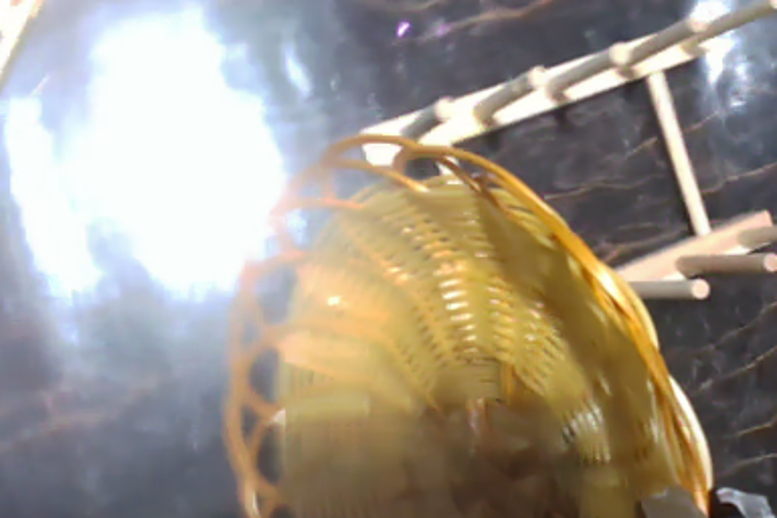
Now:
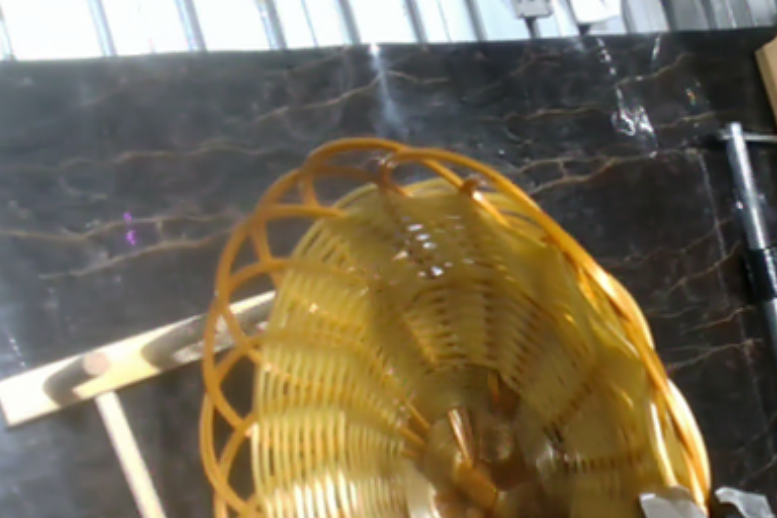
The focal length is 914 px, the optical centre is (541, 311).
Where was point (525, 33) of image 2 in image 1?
out of view
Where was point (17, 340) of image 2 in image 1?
[375, 96]
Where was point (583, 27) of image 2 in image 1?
out of view
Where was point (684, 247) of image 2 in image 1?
out of view
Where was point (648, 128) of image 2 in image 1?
out of view
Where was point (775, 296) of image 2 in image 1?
out of view
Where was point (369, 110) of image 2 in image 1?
out of view
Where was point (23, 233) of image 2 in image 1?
[377, 3]
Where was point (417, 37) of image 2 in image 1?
out of view
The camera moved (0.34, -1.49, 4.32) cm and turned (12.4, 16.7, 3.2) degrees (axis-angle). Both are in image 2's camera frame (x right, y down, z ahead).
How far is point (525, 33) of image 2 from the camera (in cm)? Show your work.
In image 1: out of view, so can't triangulate
Estimated depth ≈ 60.8 cm
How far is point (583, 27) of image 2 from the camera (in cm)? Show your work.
In image 1: out of view, so can't triangulate
Estimated depth ≈ 63.9 cm
